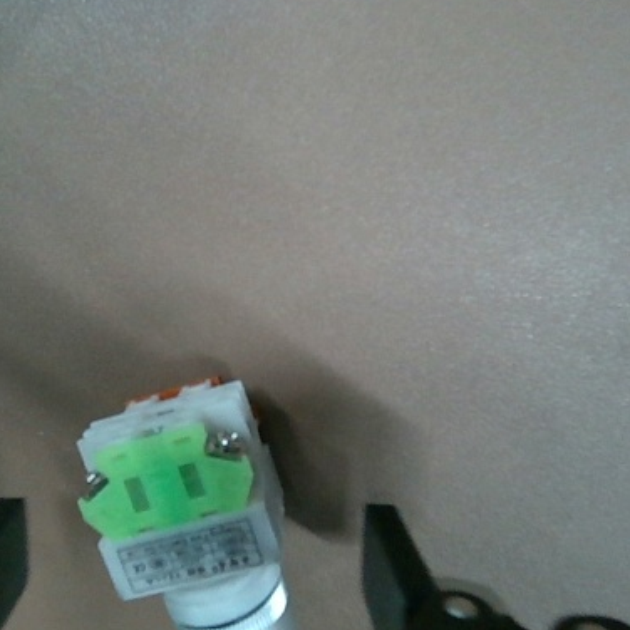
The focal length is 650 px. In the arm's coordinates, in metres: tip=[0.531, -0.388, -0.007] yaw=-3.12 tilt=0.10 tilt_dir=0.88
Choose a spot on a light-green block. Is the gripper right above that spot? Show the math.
Light-green block: at (166, 481)
Spot straight below the gripper: (195, 549)
Gap right in the image ≈ -0.001 m
Gap up in the image ≈ 0.031 m
Image right, in the arm's axes = (cos(yaw), sin(yaw)) = (cos(-3.12), sin(-3.12)) = (-1.000, -0.022)
Image up, in the arm's axes = (-sin(yaw), cos(yaw)) = (0.022, -1.000)
Move = gap right × image right + gap up × image up = -0.001 × (-1.000, -0.022) + 0.031 × (0.022, -1.000) = (0.002, -0.031) m
New position = tip + move = (0.531, -0.388) + (0.002, -0.031) = (0.533, -0.419) m
Distance to move = √(0.002² + (-0.031)²) = 0.031 m
Lined up (within 0.02 m)? 0.031 ≥ 0.02, so no
